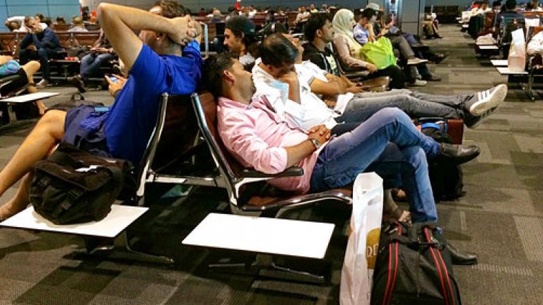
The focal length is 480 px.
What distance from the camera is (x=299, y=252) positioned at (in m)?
1.77

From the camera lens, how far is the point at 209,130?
2215 millimetres

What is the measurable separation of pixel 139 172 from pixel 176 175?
0.18m

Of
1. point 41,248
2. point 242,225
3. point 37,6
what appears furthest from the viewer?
point 37,6

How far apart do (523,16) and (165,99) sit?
883 cm

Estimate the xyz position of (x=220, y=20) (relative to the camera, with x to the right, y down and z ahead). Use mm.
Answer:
(-1191, -3103, 11314)

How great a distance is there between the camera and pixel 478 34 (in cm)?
1120

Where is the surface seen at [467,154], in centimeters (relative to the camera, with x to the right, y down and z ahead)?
(112, 1, 274)

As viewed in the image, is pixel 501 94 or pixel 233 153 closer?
pixel 233 153

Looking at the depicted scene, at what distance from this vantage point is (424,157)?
7.77 ft

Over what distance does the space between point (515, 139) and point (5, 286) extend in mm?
4092

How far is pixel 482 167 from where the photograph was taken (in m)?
3.65

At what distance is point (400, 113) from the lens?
224cm

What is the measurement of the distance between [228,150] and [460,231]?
136 centimetres

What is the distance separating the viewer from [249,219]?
6.92ft

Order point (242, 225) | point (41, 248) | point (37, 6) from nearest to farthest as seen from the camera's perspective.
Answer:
point (242, 225), point (41, 248), point (37, 6)

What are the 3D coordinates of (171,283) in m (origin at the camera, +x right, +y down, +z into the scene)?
(-0.46, 0.60, 2.22)

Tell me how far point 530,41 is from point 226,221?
19.3 ft

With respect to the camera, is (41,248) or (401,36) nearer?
(41,248)

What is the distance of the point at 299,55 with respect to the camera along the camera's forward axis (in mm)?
3343

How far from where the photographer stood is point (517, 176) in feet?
11.2

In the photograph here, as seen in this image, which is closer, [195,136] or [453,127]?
[195,136]

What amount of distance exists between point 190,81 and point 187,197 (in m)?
1.09
